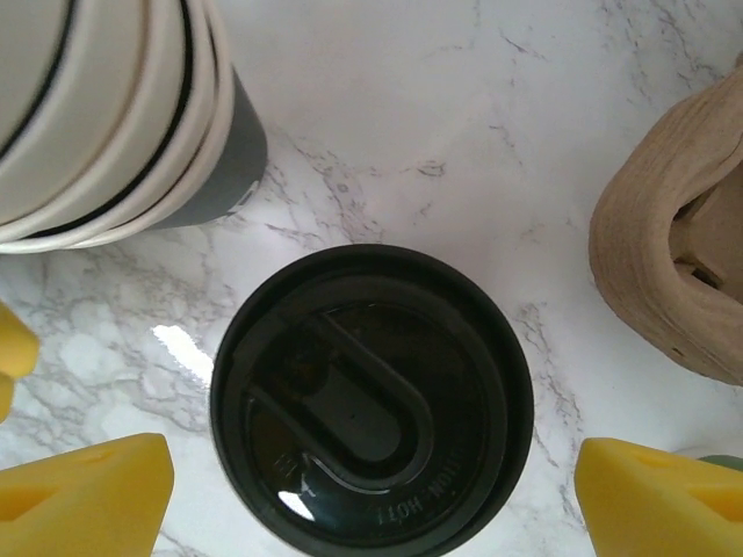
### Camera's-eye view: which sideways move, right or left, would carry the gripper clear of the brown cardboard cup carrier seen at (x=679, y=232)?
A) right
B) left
B

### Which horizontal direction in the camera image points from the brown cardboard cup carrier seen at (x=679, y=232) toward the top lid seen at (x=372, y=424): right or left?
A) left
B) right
A

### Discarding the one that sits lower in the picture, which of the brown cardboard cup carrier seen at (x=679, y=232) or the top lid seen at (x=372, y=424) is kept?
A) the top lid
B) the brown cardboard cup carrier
B

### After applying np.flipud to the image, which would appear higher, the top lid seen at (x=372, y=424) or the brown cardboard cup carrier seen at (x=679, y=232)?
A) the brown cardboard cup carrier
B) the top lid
B

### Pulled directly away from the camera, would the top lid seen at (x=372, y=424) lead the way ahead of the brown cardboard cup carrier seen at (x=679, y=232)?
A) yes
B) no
B

